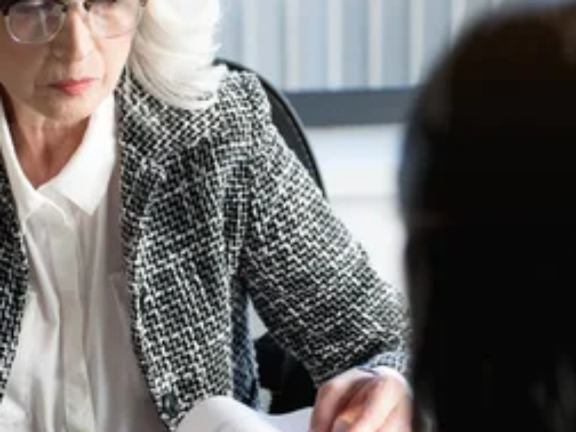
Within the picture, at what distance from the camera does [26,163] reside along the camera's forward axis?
194 centimetres

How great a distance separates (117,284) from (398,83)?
154cm

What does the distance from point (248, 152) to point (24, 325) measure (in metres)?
0.31

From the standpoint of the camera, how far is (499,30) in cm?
71

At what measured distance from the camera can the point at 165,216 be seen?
1909 mm

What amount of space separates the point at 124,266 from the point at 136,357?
100mm

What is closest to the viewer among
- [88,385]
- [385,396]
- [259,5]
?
[385,396]

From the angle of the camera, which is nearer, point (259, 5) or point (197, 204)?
point (197, 204)

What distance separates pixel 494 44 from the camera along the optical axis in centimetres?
71

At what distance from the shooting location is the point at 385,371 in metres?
1.70

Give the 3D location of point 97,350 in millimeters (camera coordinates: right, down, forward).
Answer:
(-204, 144, 1899)

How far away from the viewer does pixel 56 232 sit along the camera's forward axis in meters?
1.91

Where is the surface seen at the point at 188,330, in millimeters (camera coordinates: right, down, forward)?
(-106, 122, 1895)

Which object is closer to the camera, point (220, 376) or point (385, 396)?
point (385, 396)

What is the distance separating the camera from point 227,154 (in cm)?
194

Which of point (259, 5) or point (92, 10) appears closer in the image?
point (92, 10)

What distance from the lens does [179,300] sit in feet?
6.22

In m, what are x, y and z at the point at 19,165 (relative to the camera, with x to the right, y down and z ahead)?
(-0.29, -0.05, 1.91)

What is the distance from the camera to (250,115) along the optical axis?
1.99 meters

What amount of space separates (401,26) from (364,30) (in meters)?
0.07

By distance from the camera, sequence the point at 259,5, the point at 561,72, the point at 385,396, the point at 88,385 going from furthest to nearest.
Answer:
the point at 259,5, the point at 88,385, the point at 385,396, the point at 561,72

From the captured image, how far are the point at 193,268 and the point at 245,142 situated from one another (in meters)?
0.16

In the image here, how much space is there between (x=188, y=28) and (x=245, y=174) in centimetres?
17
